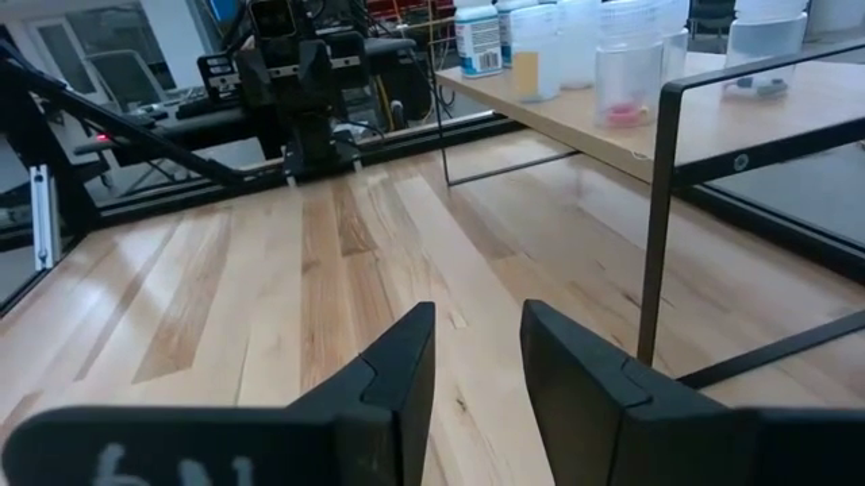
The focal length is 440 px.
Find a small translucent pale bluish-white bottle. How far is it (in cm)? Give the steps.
Pixel: (535, 76)
Edges: (512, 53), (560, 53)
Apparent size = 560 - 512 = 48 px
Real size: about 3.6 cm
Depth = focal length * real size / apparent size = 440 * 3.6 / 48 = 33.0 cm
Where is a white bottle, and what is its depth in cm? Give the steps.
Pixel: (479, 35)
Edges: (457, 39), (499, 35)
Apparent size = sqrt((499 - 457)^2 + (39 - 35)^2) = 42 px
Real size: about 4.3 cm
Depth = focal length * real size / apparent size = 440 * 4.3 / 42 = 45.0 cm
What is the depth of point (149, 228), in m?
0.636
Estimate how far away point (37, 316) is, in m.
0.456
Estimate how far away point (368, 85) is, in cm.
54.8
